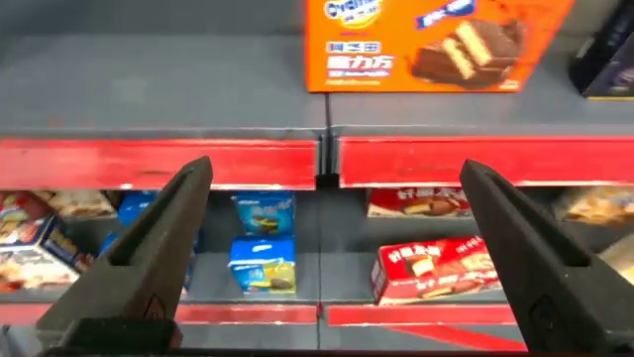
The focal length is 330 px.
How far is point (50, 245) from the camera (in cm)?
48.4
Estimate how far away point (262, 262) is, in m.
0.481
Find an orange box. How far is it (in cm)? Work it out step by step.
Pixel: (435, 45)
Opposite edges: (304, 46), (547, 46)
Size in the image = 547 - 304 = 243 px
Physical size: about 18.0 cm
Distance = focal length * physical size / size in the image = 330 * 18.0 / 243 = 24.4 cm
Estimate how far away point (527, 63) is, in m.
0.250
